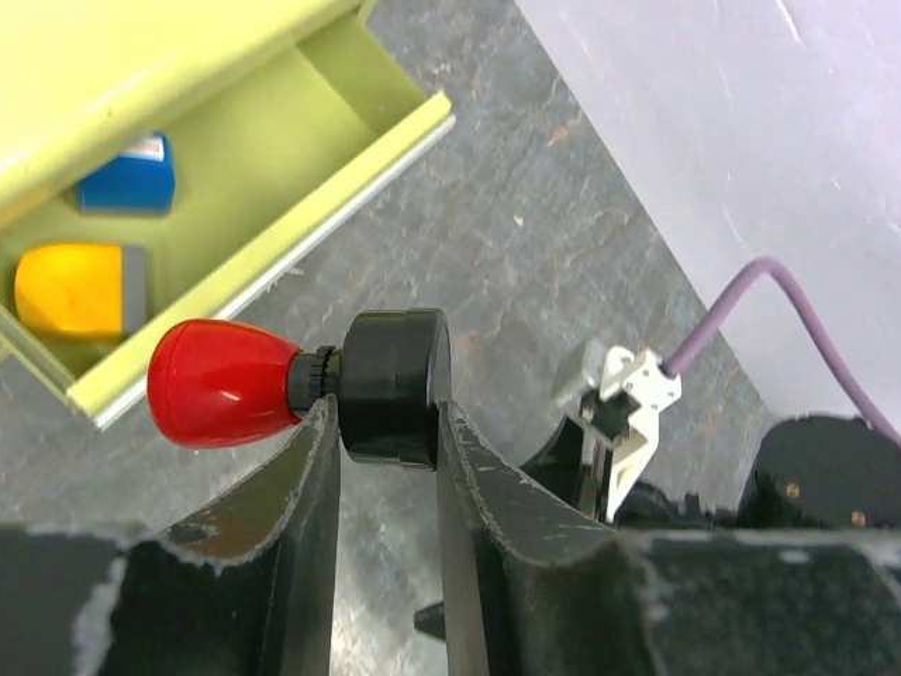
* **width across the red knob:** 35 mm.
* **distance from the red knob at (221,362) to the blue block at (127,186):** 161 mm.
